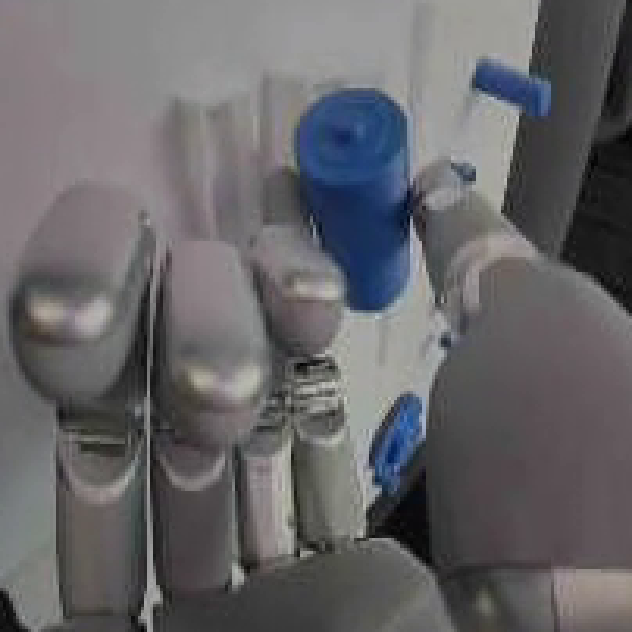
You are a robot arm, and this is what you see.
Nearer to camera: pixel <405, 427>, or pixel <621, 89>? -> pixel <405, 427>
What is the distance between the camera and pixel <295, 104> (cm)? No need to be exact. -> 14
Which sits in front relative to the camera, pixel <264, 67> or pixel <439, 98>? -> pixel <264, 67>
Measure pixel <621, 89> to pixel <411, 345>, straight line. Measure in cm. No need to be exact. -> 135
